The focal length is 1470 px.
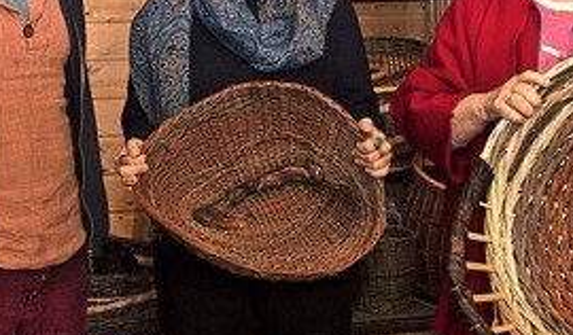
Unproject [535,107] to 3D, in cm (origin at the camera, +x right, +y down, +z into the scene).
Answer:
(35, -8, 205)

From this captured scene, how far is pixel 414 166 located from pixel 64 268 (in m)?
1.15

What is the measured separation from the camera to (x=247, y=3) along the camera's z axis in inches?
102

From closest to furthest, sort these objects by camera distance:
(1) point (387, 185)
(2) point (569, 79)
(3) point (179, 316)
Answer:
(2) point (569, 79) → (3) point (179, 316) → (1) point (387, 185)

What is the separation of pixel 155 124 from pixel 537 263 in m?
0.79

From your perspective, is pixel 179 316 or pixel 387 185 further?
pixel 387 185

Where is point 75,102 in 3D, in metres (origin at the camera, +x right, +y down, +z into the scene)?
(-0.36, -0.11, 2.51)

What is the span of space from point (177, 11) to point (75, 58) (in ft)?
0.68

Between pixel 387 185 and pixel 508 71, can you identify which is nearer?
pixel 508 71

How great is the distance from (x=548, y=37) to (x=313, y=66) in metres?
0.50

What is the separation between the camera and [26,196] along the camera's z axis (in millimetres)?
2401

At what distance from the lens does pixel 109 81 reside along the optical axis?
12.4 feet

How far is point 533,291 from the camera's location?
2151 millimetres

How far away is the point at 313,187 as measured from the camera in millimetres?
2807

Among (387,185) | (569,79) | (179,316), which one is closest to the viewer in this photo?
(569,79)

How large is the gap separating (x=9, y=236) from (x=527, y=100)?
877mm

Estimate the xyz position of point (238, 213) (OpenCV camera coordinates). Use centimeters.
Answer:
(-9, 9, 278)

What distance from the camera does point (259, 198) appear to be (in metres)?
2.82

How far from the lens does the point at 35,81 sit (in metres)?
2.40

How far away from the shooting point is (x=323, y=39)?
2.56 m

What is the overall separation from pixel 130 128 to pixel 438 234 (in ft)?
2.91

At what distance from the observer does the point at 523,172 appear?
6.92 ft

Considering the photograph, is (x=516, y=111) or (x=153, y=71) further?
(x=153, y=71)
